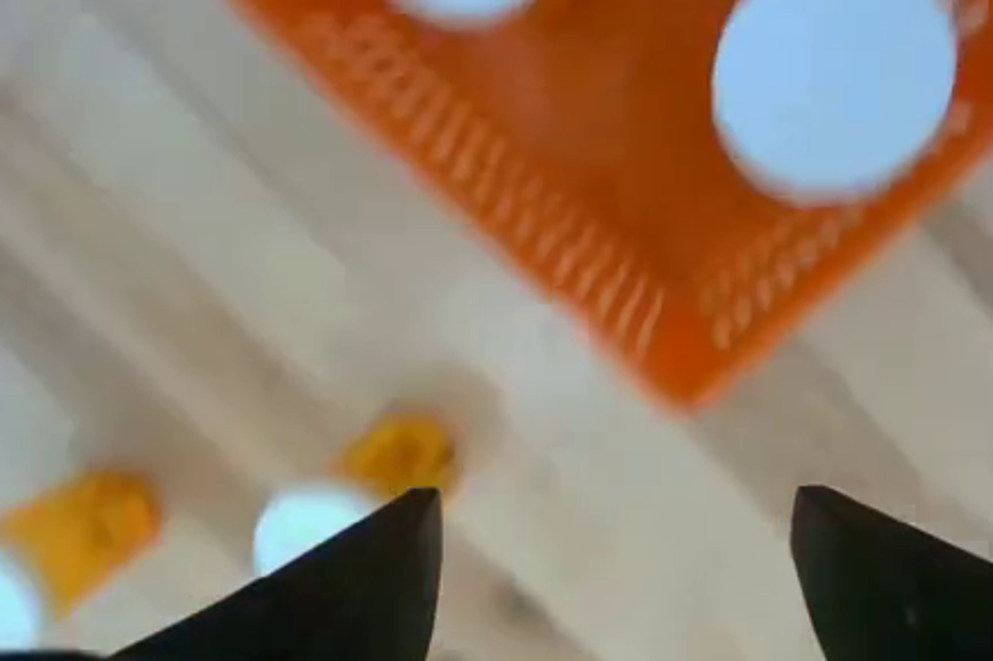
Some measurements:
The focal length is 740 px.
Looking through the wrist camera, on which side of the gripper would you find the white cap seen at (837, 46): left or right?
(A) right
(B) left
(A)
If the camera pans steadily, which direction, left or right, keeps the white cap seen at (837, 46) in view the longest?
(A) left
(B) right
(B)
